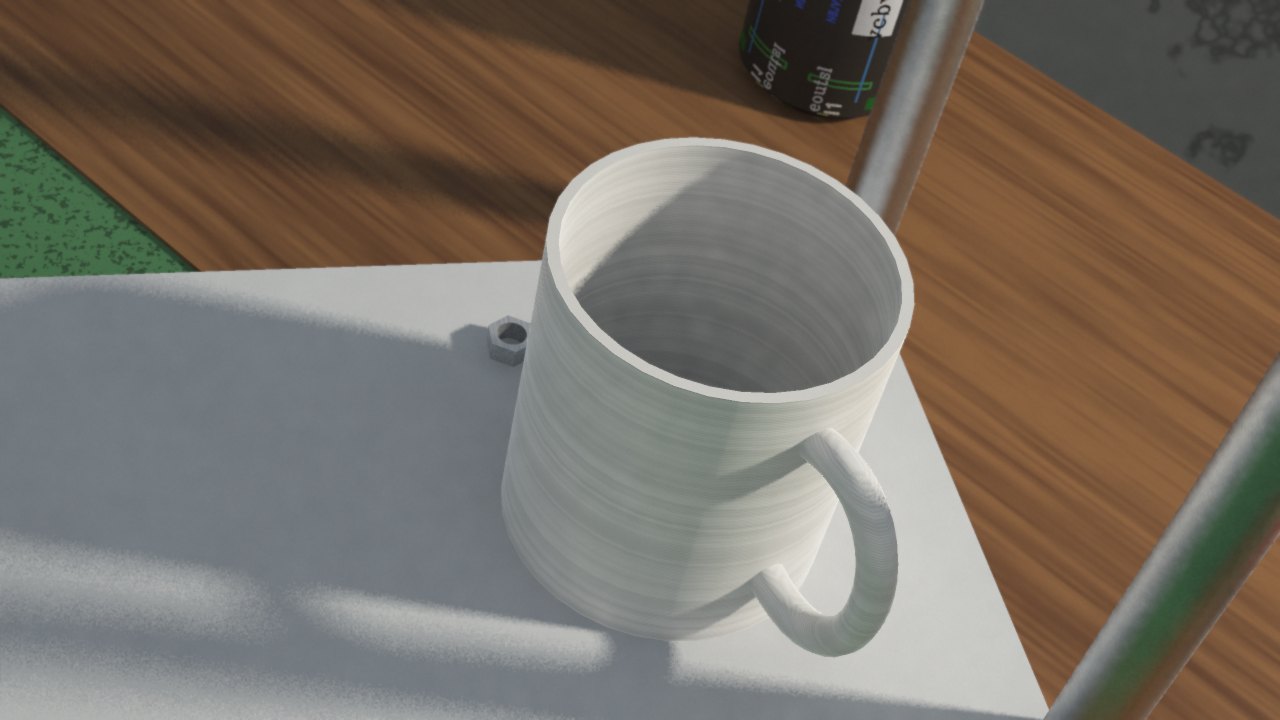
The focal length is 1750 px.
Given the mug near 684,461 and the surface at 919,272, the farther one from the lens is the surface at 919,272.
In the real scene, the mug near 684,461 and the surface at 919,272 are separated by 212 mm, point to point.
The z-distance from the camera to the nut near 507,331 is 520 mm.
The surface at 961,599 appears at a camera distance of 485 mm.
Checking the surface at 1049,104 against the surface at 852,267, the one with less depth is the surface at 852,267.
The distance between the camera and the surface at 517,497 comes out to 460 mm.
